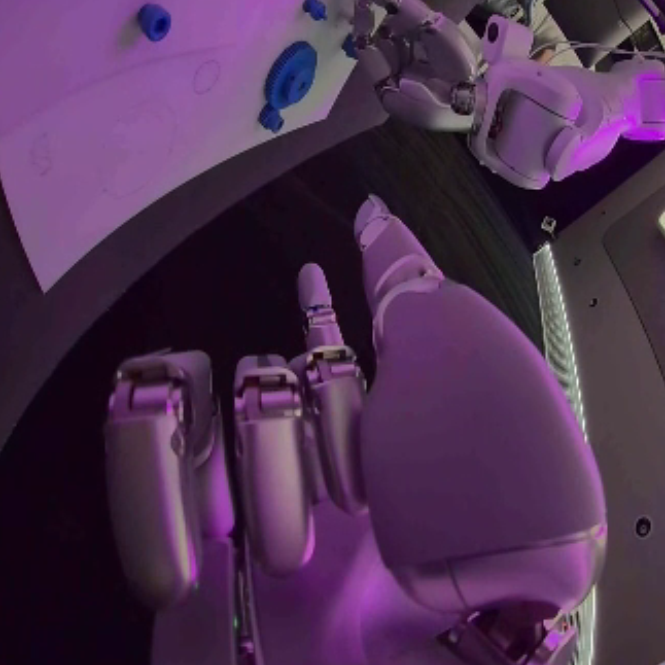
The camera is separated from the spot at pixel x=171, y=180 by 0.21 m.
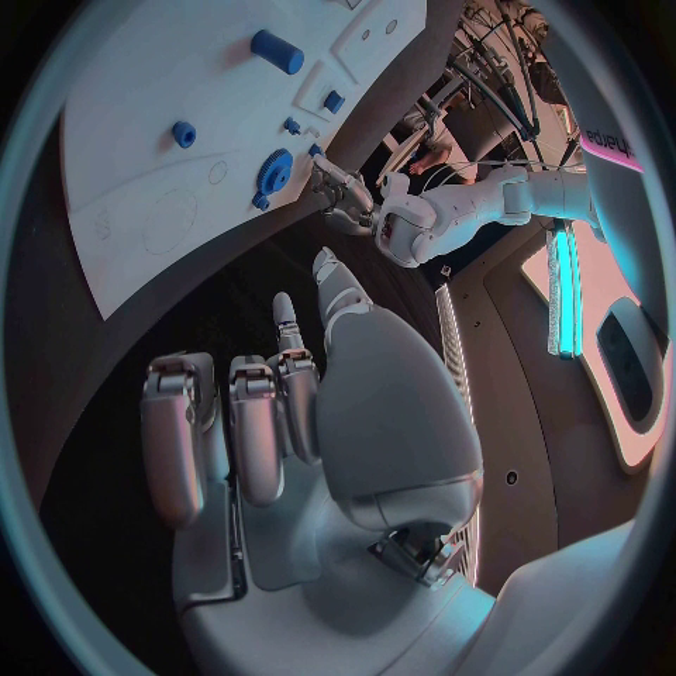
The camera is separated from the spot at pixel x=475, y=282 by 1.93 m.
